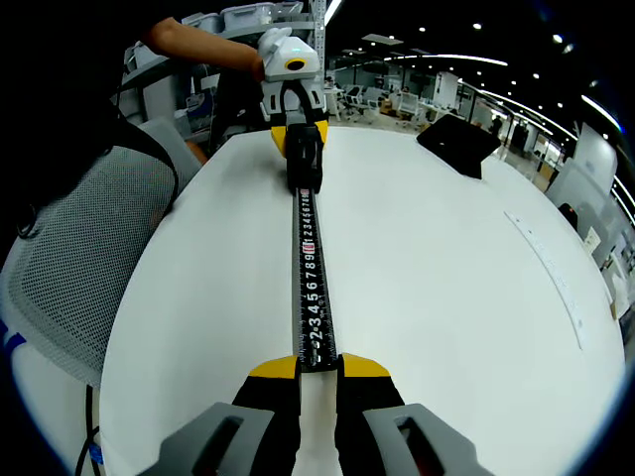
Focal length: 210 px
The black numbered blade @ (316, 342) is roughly 24mm across.
